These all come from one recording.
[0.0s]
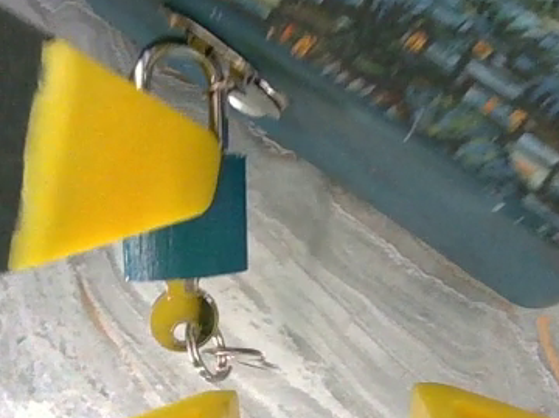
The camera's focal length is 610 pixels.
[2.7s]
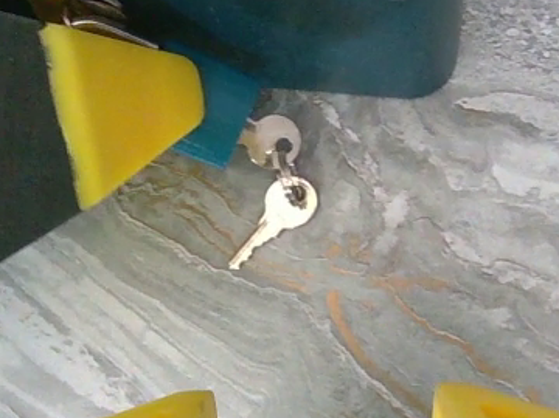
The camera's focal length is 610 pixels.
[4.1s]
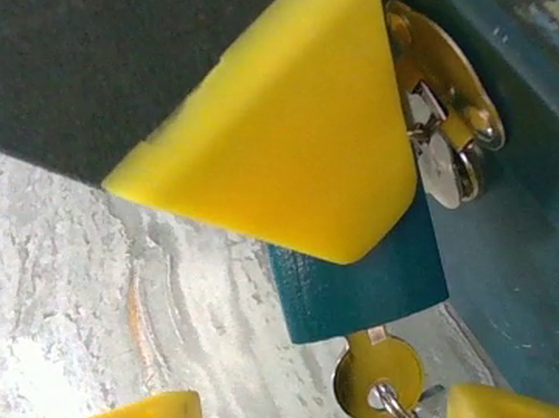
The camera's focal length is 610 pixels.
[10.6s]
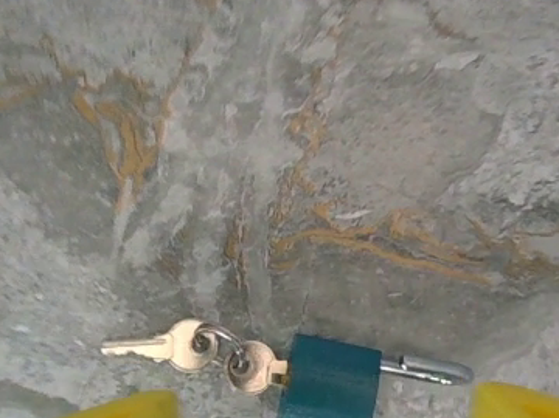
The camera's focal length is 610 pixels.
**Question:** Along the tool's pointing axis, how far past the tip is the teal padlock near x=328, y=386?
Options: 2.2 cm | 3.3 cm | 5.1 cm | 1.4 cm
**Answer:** 5.1 cm

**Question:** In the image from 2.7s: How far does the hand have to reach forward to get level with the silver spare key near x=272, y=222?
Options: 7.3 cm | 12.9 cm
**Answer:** 7.3 cm

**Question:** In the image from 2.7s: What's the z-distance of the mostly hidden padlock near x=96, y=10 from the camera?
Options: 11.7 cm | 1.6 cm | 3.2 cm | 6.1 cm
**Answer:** 11.7 cm

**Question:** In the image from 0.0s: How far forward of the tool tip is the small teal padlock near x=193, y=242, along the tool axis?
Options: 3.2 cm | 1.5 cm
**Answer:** 3.2 cm

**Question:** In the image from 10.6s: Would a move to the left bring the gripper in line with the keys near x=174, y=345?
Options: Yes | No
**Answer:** Yes

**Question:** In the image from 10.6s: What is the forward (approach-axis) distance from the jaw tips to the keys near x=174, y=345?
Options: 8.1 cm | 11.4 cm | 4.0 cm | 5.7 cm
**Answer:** 5.7 cm

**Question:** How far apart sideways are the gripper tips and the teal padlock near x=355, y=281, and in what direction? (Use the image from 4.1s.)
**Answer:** Right 0.4 cm

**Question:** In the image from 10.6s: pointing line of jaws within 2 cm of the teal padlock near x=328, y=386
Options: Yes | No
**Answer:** No

